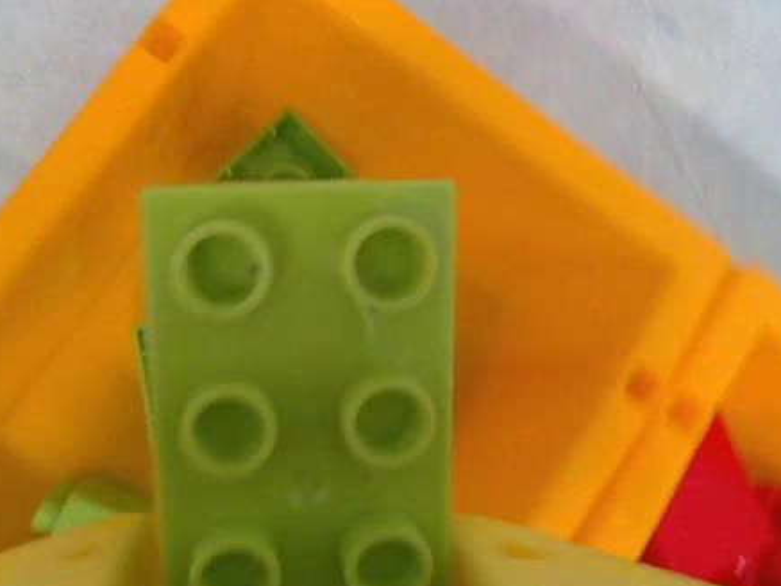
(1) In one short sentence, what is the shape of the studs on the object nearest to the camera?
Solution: The studs are round with hollow centres.
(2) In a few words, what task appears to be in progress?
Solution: Sorting toy bricks into bins
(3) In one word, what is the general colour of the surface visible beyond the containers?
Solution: Grey
(4) to point at the lime green brick near (302,445) how must the gripper move in left right and up down
Use metres. Reply in plain English.
Solution: Centering the claw on the lime green brick near (302,445) means moving it 0.000 metres right and 0.025 metres up.
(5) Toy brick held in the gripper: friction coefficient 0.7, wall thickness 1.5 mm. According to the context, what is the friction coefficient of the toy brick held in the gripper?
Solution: The friction coefficient of the held toy brick is 0.7.
